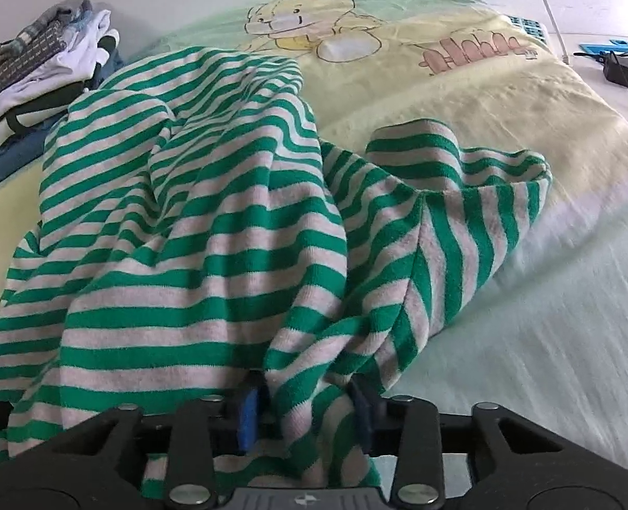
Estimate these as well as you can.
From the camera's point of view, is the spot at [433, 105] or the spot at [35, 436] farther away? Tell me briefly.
It would be the spot at [433, 105].
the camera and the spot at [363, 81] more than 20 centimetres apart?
yes
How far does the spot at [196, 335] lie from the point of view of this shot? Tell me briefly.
I'd estimate 15.5 centimetres.
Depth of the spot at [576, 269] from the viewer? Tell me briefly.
I'd estimate 17.1 centimetres.
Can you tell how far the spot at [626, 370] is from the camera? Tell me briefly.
13.6 centimetres, roughly.
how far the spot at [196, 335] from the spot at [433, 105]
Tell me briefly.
Close to 23.2 centimetres.
